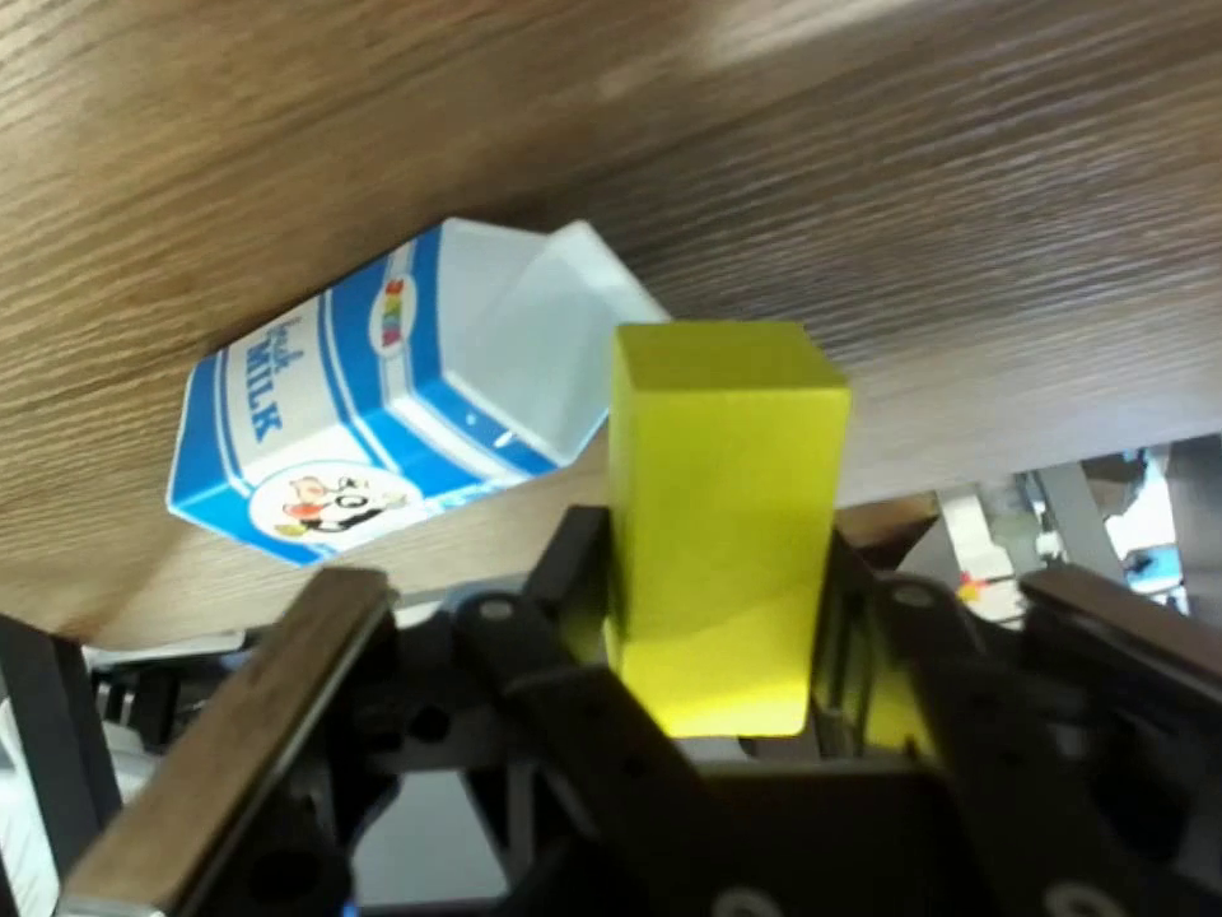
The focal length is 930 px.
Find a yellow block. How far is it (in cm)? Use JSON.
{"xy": [730, 510], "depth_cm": 13.5}
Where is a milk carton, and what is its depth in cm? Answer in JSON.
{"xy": [373, 408], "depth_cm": 16.7}
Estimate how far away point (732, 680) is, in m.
0.148
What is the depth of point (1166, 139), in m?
0.167
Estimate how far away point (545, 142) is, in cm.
16.6
